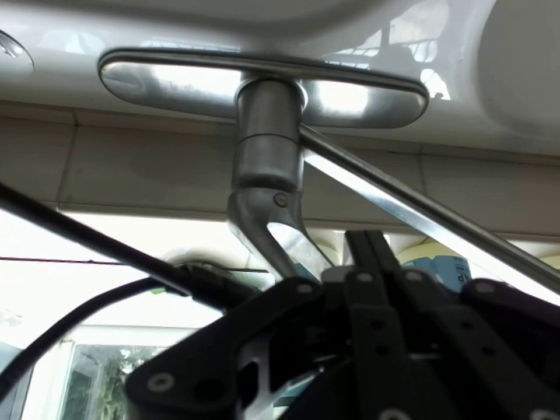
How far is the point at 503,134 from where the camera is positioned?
373 mm

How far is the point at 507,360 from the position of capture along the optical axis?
0.280ft

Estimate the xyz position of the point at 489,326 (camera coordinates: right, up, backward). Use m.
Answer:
(0.047, -0.027, -0.097)

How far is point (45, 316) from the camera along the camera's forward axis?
21.71 inches

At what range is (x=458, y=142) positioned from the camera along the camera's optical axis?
37.9cm

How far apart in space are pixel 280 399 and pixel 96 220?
10.36 inches

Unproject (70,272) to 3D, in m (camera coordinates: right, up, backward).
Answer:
(-0.212, -0.063, -0.433)

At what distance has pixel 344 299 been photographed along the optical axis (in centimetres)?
12.2

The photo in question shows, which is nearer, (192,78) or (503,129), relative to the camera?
(192,78)

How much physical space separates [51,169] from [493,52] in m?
0.335

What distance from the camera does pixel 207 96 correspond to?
0.313m

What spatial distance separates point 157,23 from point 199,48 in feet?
0.097

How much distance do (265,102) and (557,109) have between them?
252mm

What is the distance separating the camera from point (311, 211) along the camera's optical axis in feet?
1.150

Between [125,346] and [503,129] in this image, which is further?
[125,346]

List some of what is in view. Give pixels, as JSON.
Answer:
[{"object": "black cable", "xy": [52, 216]}]

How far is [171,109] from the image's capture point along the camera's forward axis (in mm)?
326

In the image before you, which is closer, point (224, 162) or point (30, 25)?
point (30, 25)
